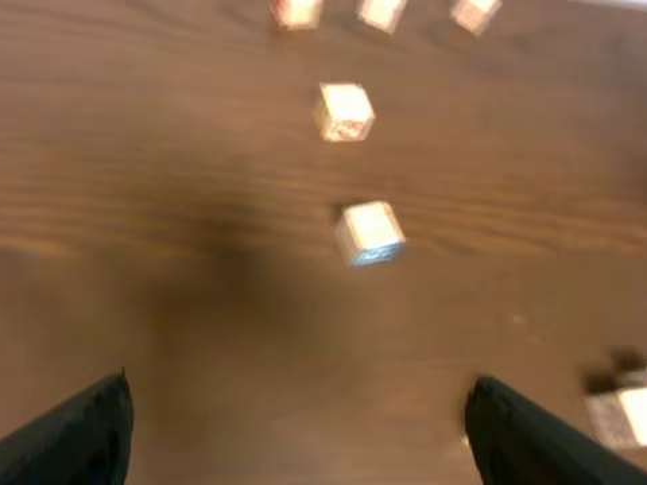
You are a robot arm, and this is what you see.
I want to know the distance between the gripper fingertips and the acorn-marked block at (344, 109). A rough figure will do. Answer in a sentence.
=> The Euclidean distance from the gripper fingertips to the acorn-marked block at (344, 109) is 27 centimeters.
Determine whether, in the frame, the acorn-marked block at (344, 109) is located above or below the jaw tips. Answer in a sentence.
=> The acorn-marked block at (344, 109) appears above the jaw tips in the frame.
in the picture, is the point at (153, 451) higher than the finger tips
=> No.
